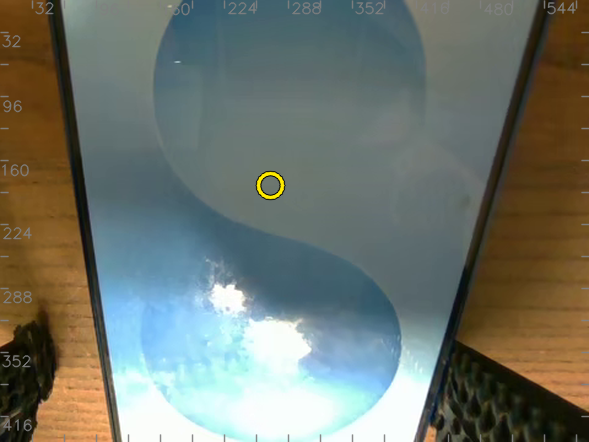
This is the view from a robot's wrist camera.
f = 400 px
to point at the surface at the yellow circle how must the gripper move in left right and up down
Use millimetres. Right: 7mm / up: 46mm
